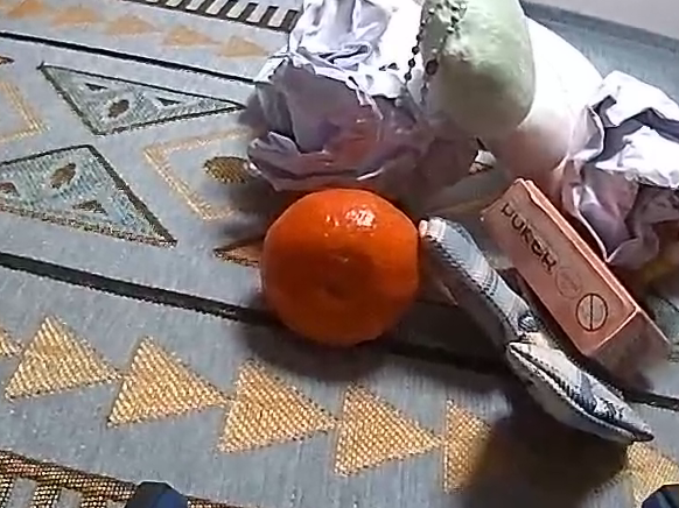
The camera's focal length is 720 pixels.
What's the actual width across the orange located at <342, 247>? 1.5in
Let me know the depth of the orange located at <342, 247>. 6.6in
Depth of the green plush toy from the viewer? 7.0in
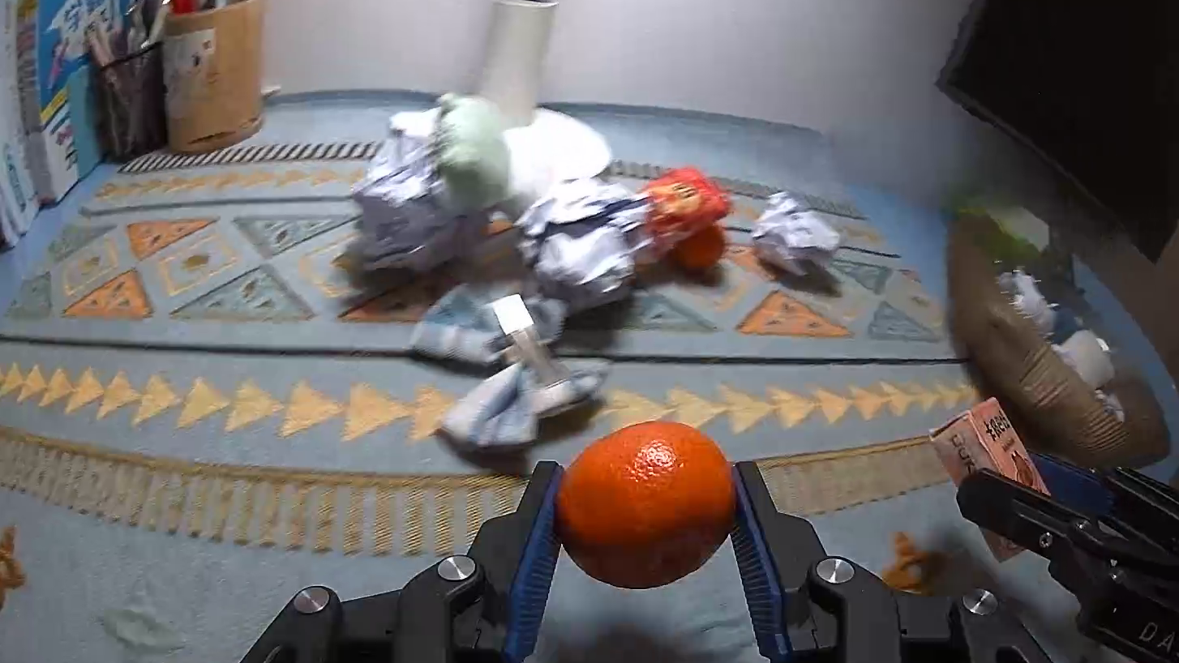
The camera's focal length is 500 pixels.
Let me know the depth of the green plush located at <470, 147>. 7.1in
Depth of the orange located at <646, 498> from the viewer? 3.7in
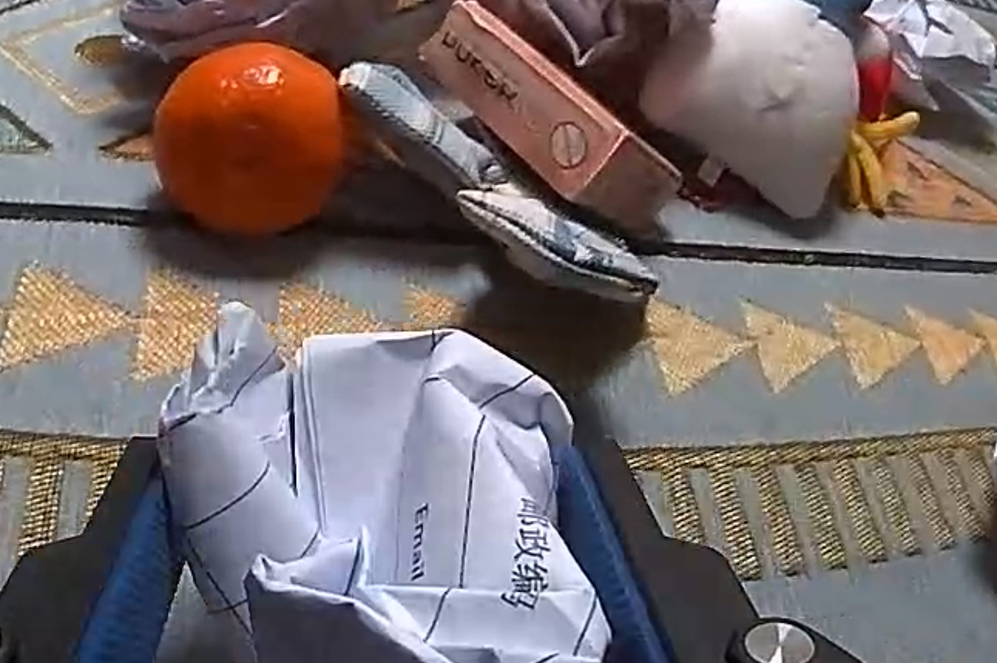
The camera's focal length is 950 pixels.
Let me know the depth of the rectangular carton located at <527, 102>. 7.9in
